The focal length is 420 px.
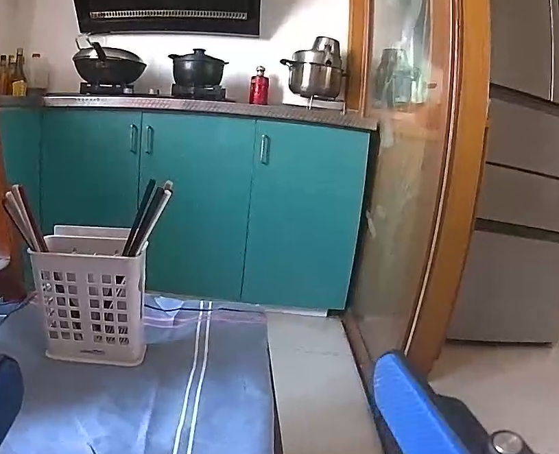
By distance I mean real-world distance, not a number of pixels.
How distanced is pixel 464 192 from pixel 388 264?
32.8 cm

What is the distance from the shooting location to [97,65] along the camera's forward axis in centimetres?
148.0

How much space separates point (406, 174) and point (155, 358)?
931 millimetres

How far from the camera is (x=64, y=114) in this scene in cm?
139.9

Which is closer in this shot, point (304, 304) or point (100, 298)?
point (100, 298)

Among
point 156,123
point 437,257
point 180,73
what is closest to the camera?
point 437,257

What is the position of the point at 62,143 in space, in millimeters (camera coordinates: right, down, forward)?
(-811, -325, 1425)

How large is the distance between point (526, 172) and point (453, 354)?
0.737 meters

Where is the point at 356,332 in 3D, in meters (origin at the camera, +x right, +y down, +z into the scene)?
(0.287, 0.379, 1.484)

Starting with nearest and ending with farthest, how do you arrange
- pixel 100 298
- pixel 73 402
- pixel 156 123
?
1. pixel 73 402
2. pixel 100 298
3. pixel 156 123

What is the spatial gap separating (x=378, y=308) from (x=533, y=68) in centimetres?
106.4

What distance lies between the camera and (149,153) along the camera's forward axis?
1464 mm

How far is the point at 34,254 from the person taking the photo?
43.6 centimetres

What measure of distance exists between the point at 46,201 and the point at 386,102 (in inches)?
52.95

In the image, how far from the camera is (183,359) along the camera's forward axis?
513mm

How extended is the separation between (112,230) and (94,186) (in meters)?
1.082

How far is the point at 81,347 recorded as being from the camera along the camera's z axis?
48.0 centimetres

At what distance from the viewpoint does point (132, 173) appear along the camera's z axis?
1476 millimetres

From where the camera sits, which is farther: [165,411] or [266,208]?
[266,208]

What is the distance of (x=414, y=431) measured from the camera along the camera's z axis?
0.093 meters

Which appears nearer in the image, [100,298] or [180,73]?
[100,298]

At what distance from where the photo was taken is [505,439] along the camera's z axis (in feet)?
0.245

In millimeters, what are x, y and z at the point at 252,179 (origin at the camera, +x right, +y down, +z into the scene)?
(-95, -171, 1510)
